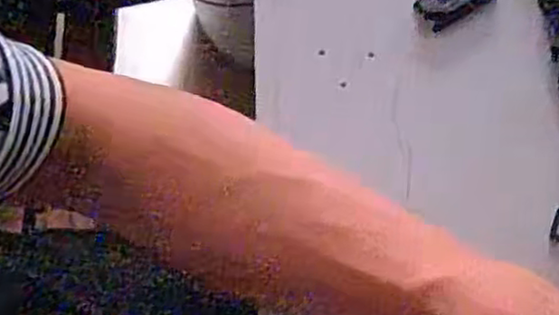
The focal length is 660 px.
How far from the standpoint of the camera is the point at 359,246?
269mm

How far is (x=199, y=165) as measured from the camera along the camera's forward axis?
0.281m

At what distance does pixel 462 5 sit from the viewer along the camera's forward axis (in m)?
0.356

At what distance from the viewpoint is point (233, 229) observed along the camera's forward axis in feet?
0.890

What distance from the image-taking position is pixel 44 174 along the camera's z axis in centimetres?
26.4

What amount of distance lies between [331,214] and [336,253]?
16 millimetres

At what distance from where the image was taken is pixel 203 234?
0.896 ft

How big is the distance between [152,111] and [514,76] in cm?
20.6

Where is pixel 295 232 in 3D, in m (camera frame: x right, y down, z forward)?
(0.007, 0.030, 0.270)

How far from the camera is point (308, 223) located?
0.272 meters

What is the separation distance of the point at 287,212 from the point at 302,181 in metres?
0.016

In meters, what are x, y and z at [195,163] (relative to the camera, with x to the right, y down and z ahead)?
(-0.034, 0.002, 0.281)

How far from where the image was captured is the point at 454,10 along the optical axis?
0.357 metres

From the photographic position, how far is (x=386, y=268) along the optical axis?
0.266 meters

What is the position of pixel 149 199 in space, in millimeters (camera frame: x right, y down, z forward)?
(-50, 16, 270)
